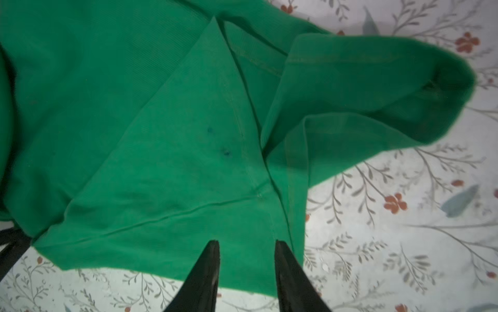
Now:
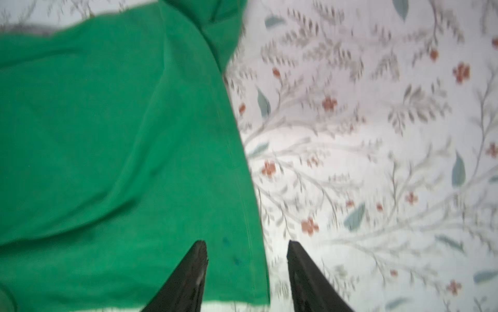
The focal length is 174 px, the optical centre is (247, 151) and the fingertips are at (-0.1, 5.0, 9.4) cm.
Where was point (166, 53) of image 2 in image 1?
out of view
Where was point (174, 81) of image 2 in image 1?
out of view
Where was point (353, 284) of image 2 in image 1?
[434, 278]
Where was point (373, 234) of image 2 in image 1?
[478, 224]
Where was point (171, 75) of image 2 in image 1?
out of view
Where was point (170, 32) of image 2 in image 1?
out of view
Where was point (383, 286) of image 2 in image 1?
[472, 287]
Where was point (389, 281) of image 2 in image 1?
[482, 283]
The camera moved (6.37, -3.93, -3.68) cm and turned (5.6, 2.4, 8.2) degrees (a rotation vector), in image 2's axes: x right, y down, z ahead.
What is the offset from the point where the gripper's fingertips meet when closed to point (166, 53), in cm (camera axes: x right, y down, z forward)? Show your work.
In image 1: out of view, so can't triangulate
Estimated depth ≈ 18.6 cm
Right of the camera ≈ -8.6 cm
Down from the camera ≈ -9.8 cm
From the fingertips = (right, down, depth) - fingertips = (-8.6, -9.8, 18.6) - (-0.1, 5.0, 9.4) = (-8.5, -14.8, 9.2) cm
Between the fingers? no
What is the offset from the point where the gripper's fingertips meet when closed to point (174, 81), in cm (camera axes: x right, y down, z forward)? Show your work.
In image 1: out of view, so can't triangulate
Estimated depth ≈ 18.6 cm
Right of the camera ≈ -7.8 cm
Down from the camera ≈ -7.0 cm
From the fingertips = (right, down, depth) - fingertips = (-7.8, -7.0, 18.6) - (-0.1, 5.0, 9.4) = (-7.7, -12.0, 9.2) cm
Between the fingers? no
